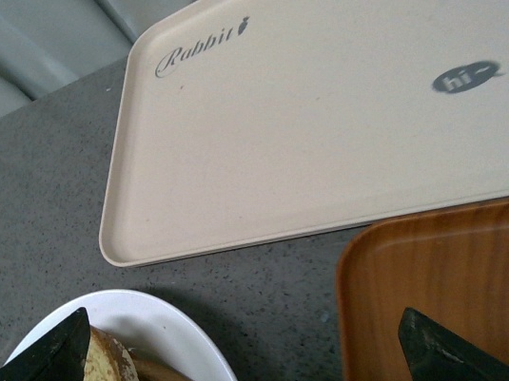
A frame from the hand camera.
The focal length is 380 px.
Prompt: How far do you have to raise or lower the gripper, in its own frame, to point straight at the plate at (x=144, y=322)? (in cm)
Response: 9.8 down

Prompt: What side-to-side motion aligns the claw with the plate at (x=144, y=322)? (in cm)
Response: 4.6 left

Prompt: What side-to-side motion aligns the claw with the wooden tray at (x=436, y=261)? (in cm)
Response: 10.9 right

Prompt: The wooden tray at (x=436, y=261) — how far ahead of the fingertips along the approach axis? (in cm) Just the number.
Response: 8.2

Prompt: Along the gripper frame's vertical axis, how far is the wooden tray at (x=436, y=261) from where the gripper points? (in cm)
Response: 3.8 down

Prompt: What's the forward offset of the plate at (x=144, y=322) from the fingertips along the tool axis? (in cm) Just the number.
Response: 10.1

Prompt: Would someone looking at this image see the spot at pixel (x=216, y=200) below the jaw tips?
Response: no

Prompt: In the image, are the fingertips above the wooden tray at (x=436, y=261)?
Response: no

